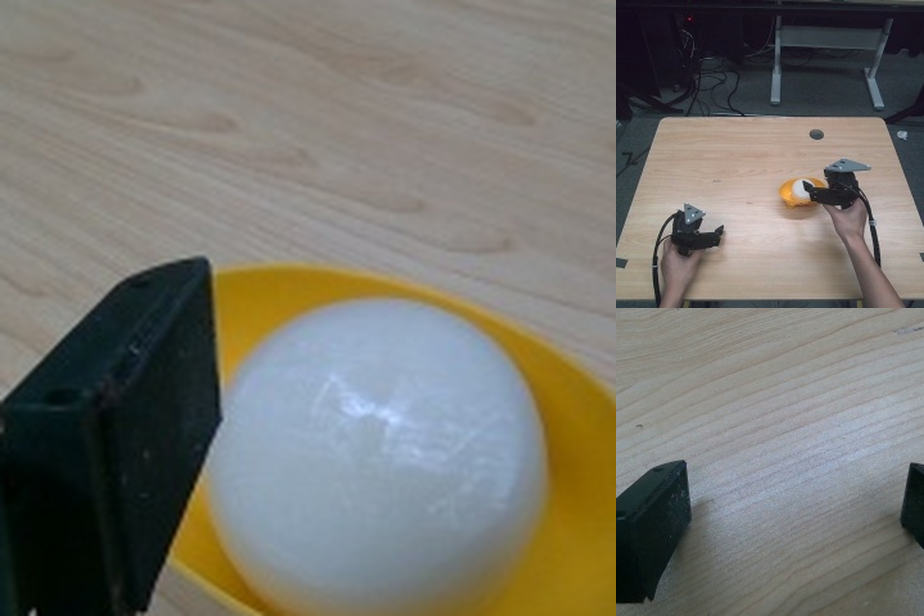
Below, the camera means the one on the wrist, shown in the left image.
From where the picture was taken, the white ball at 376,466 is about 139 mm away.
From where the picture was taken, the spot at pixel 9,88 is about 334 mm away.
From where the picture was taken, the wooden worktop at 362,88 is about 305 mm away.
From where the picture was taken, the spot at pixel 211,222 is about 272 mm away.
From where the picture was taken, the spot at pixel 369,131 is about 289 mm away.
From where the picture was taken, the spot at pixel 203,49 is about 333 mm away.
